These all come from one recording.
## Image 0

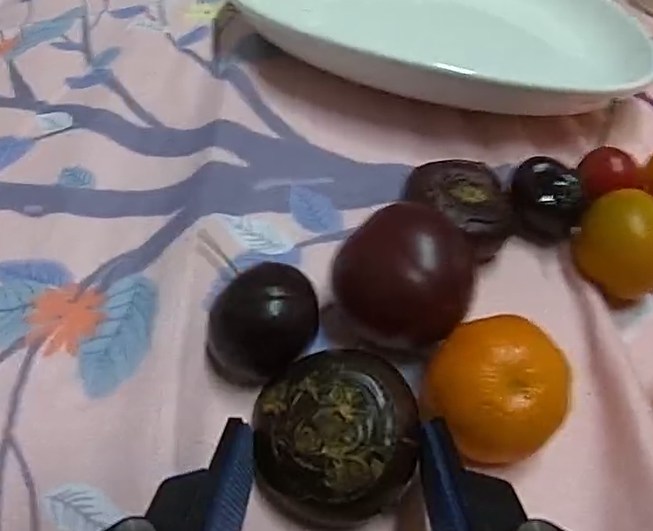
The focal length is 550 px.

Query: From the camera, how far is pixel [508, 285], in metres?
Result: The depth is 0.175 m.
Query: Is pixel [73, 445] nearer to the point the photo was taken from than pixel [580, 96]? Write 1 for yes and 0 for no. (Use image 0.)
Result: 1
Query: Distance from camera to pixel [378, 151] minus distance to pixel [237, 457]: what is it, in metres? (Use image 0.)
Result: 0.110 m.
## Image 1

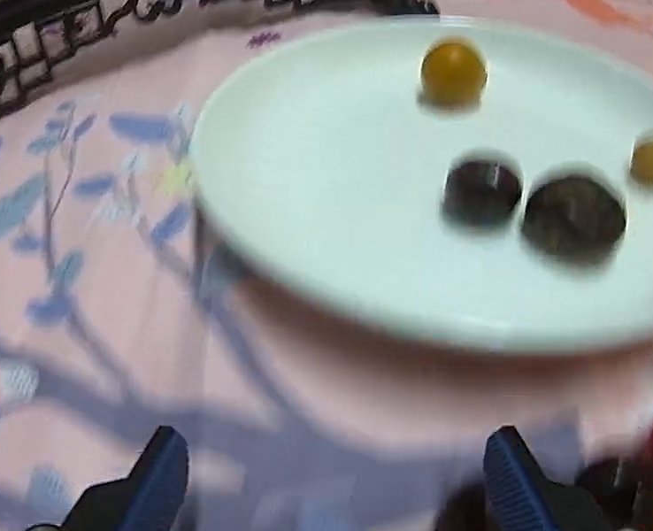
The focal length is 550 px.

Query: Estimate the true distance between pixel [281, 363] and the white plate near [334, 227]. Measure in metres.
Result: Close to 0.066 m.
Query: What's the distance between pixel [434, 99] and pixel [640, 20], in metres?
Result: My estimate is 0.316 m.
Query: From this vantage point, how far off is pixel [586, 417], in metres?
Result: The depth is 0.162 m.
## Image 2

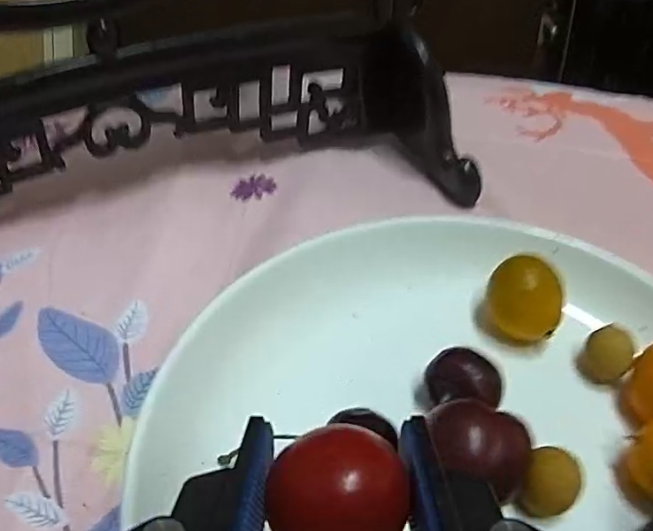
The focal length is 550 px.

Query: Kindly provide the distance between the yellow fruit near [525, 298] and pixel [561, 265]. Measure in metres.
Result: My estimate is 0.041 m.
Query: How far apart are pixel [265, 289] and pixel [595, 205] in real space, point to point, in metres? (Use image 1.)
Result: That's roughly 0.131 m.
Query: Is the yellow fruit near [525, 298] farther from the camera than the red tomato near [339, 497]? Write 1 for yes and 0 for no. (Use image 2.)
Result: 1
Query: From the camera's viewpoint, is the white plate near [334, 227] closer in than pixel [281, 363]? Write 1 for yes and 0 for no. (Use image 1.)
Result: 0
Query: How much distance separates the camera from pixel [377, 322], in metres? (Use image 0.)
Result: 0.134 m or so.
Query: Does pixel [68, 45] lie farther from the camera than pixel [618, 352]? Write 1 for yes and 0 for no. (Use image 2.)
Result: 1
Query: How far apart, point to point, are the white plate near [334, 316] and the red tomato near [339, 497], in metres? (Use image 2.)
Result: Just about 0.134 m.
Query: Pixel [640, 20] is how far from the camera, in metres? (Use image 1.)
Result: Pixel [640, 20] sits about 0.429 m away.
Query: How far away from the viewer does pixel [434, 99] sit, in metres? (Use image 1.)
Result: 0.294 m, roughly.
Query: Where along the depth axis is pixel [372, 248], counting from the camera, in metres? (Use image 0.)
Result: It's roughly 0.137 m from the lens.
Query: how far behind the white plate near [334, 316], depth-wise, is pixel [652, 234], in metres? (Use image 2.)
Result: 0.084 m farther.
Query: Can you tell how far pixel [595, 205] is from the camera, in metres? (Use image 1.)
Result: Depth: 0.191 m.
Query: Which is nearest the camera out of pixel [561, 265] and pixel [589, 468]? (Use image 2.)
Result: Pixel [589, 468] is the nearer one.
